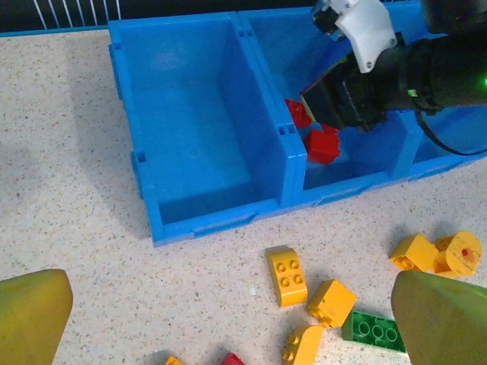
A crop window is centered on the yellow block at (283, 261). To re-center it on the green brick at (370, 329), which way should it slide, right or left? Return JSON.
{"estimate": "right"}
Reading the picture upward from its lower edge, which comes last, the yellow block at (283, 261) or the green brick at (370, 329)? Return JSON.
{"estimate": "the yellow block"}
If this photo were printed on clear film and viewed from the front, would the yellow block at (283, 261) be on the right or left of the green brick at (370, 329)? Return JSON.
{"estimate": "left"}
Panning which way, right or left, would be sensible if you want the yellow brick at (331, 304) centred in the shot? Return JSON.
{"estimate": "right"}
